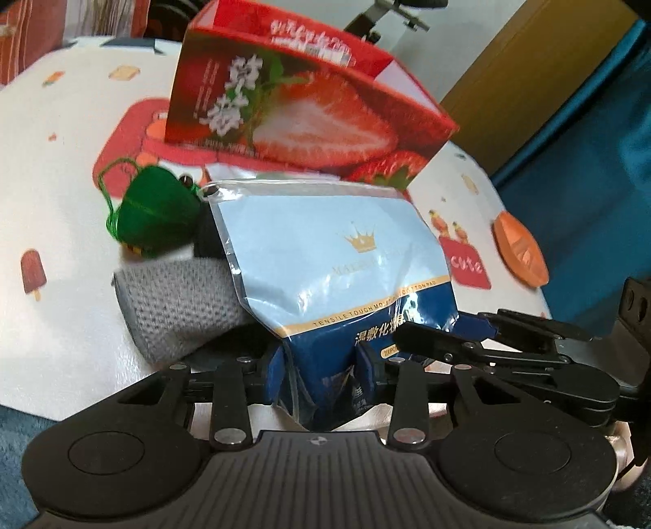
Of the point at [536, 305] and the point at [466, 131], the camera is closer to the point at [536, 305].
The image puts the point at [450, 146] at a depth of 65.8cm.
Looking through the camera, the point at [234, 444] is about 5.8cm away.
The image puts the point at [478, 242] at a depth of 44.4cm.
